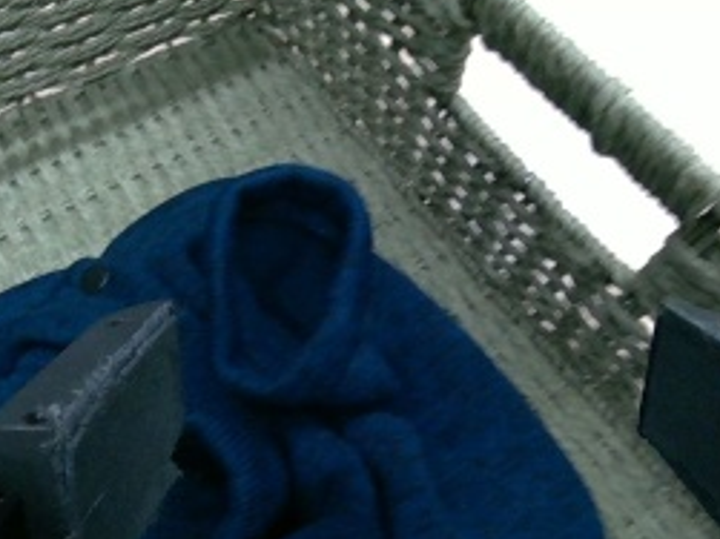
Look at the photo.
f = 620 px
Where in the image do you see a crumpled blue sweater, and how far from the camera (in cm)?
(x=325, y=428), 16.5cm
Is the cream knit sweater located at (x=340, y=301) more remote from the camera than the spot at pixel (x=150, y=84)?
The camera can't see the cream knit sweater from here.
